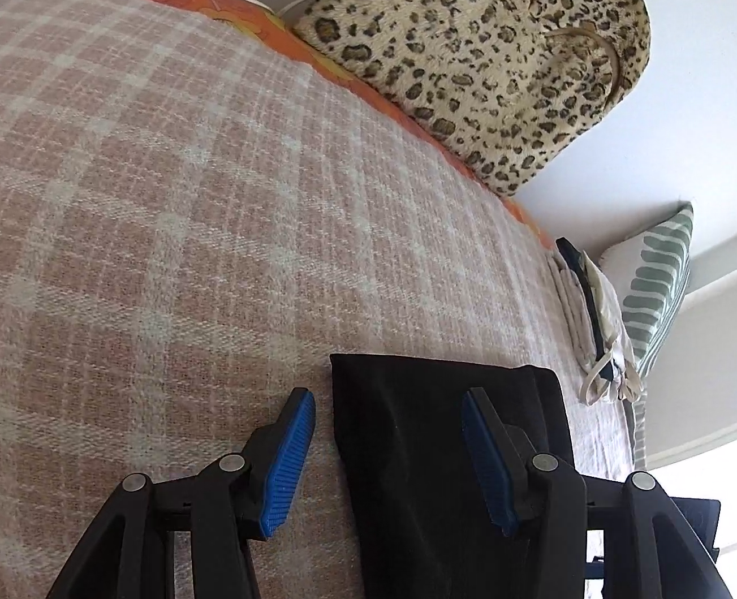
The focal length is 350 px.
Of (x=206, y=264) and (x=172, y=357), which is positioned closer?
(x=172, y=357)

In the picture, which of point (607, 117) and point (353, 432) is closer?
point (353, 432)

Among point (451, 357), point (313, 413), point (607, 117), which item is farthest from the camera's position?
point (607, 117)

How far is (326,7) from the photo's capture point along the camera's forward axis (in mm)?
227

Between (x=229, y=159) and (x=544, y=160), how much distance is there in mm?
421

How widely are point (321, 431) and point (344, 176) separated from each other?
0.145 m

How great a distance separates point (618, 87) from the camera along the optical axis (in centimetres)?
31.0

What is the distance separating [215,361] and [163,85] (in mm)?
142

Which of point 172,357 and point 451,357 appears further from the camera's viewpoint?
point 451,357

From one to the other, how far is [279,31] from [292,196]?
201mm

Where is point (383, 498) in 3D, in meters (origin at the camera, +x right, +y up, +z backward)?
(0.005, -0.076, -0.118)

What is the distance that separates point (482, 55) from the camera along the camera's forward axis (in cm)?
28.7

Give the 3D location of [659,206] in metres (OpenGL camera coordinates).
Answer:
(0.748, 0.246, -0.641)

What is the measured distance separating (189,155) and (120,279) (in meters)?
0.066

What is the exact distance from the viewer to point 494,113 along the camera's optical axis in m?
0.346

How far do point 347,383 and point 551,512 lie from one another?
95 mm

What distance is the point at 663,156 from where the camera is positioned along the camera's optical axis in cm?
49.0

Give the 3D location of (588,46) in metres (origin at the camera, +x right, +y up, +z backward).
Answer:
(0.256, 0.306, -0.268)

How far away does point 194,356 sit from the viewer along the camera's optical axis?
0.104 m

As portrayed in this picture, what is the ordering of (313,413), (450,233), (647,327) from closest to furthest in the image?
(313,413) → (450,233) → (647,327)

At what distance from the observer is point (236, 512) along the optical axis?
0.063m

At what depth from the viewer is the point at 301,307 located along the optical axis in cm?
14.3

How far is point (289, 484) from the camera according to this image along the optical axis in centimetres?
8.3
